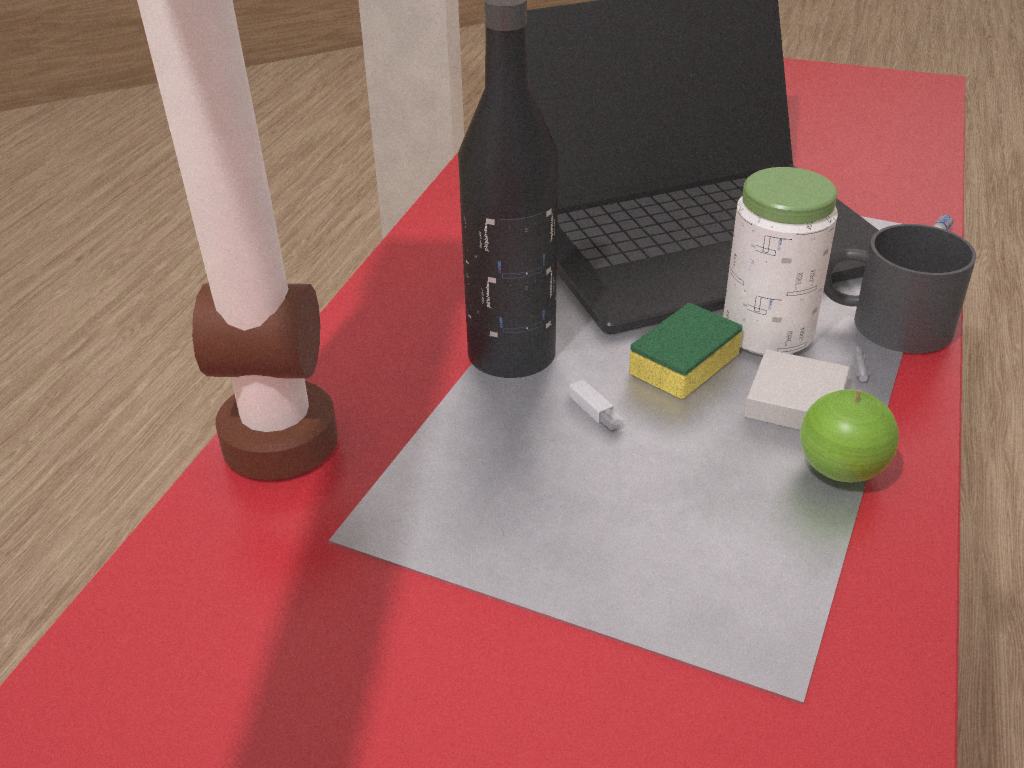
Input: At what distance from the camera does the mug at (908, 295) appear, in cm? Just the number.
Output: 88.6
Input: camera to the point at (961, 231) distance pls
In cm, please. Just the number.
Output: 108.6
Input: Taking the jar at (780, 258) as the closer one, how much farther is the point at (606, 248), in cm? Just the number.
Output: 18.6
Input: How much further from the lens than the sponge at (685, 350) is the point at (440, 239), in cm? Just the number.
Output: 21.6
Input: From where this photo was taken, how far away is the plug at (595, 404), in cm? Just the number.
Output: 84.8
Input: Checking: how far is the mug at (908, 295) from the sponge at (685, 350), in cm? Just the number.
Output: 19.2
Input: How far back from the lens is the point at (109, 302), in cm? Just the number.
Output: 263.7
